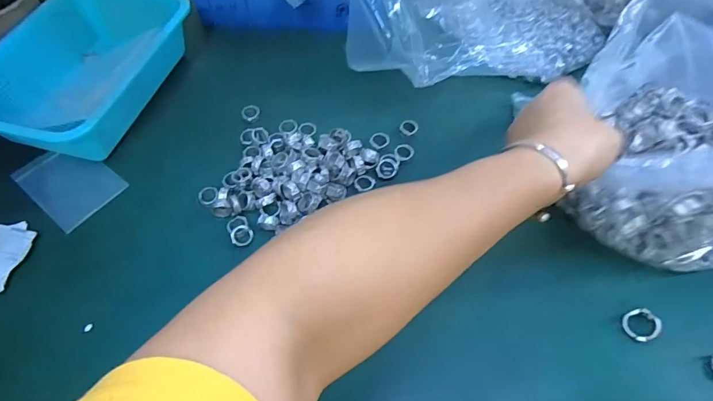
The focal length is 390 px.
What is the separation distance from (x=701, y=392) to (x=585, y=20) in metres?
0.424

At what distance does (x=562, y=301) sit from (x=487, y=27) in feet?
1.134

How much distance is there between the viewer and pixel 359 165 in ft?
1.420

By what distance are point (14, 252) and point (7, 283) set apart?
0.032 meters

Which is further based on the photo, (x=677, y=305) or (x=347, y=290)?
(x=677, y=305)

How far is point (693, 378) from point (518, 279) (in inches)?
5.90

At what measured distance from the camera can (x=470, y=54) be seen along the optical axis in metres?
0.487

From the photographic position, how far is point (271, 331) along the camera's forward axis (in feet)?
0.499

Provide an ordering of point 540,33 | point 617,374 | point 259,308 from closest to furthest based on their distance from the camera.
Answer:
point 259,308 → point 617,374 → point 540,33

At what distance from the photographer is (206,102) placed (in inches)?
19.93

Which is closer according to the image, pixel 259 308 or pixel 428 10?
pixel 259 308

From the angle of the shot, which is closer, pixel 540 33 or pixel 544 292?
pixel 544 292

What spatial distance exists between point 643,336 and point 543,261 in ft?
0.309

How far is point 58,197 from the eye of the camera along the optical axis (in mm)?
411

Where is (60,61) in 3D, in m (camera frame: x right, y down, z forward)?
(-0.393, -0.183, 0.498)

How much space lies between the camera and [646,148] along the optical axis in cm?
34.0

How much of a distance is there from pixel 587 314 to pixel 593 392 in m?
0.067

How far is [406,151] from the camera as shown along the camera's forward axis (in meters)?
0.451

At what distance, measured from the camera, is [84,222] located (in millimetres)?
396

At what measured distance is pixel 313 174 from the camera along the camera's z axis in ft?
1.372

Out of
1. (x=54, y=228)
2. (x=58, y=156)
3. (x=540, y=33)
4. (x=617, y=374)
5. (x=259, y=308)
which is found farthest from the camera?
(x=540, y=33)

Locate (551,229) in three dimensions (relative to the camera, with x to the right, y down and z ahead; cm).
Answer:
(19.2, 3.0, 40.4)

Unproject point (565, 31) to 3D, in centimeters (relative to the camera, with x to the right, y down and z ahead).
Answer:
(25.9, -21.1, 51.8)
